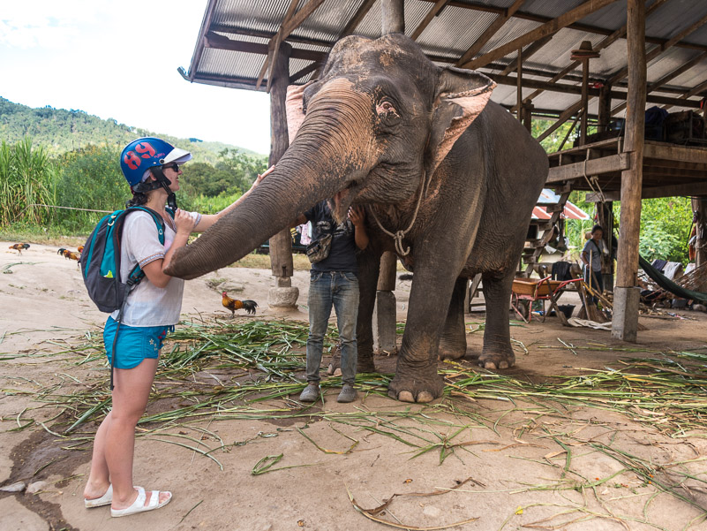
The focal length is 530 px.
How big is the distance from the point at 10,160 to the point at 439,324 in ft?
48.3

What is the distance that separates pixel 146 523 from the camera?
2236mm

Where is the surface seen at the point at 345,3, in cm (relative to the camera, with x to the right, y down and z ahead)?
(-11, -372, 751)

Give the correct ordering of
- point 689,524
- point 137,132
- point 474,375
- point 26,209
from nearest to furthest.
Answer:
point 689,524, point 474,375, point 26,209, point 137,132

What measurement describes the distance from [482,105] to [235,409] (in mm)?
2513

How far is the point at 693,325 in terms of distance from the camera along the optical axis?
28.0ft

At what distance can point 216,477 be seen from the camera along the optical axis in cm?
261

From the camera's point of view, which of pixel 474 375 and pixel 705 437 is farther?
pixel 474 375

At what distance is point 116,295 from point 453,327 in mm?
3729

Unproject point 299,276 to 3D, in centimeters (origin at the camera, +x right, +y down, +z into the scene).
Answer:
(-131, 28, 1297)

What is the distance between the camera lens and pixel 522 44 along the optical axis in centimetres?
815

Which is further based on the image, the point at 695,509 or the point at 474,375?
the point at 474,375

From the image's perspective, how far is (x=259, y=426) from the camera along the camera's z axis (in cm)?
325

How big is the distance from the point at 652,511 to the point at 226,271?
9992 millimetres

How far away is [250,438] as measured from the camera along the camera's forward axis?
3.06 metres

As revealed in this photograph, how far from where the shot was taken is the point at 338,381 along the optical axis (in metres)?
4.09

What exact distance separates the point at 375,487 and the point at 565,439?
4.46ft

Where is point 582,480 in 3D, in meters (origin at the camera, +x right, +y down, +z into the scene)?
(1.18, 1.10, 2.68)

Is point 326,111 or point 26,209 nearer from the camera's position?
point 326,111

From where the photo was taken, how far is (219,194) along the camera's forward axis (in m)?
34.8

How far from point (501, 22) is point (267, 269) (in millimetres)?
7502

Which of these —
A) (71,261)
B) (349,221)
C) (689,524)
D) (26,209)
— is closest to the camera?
(689,524)

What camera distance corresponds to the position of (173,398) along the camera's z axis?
3.83 m
